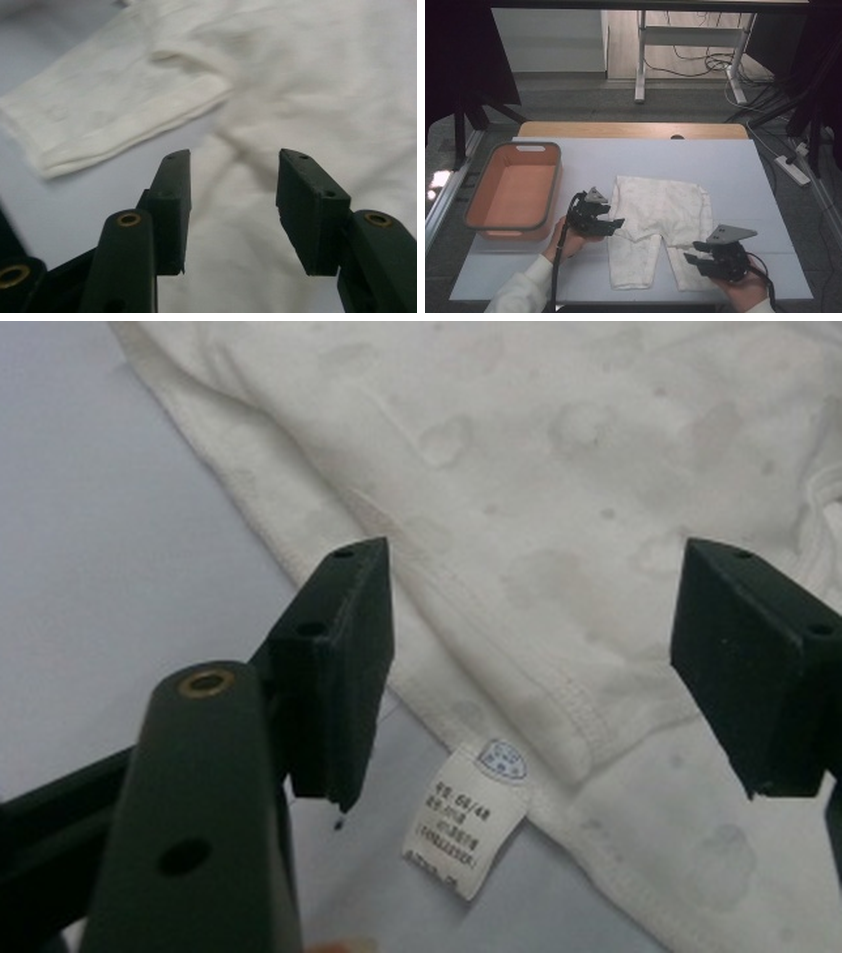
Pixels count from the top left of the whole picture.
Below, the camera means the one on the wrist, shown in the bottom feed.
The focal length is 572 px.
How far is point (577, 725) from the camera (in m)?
0.140
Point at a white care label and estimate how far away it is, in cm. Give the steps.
Position in the image: (472, 819)
Edges: (432, 873), (511, 743)
Size in the image = √((511 − 432)² + (873 − 743)²) = 152 px
True size ≈ 3.4 cm
Depth = focal length × true size ÷ size in the image = 572 × 3.4 ÷ 152 = 12.8 cm
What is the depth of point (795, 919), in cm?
12.9
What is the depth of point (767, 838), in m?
0.134
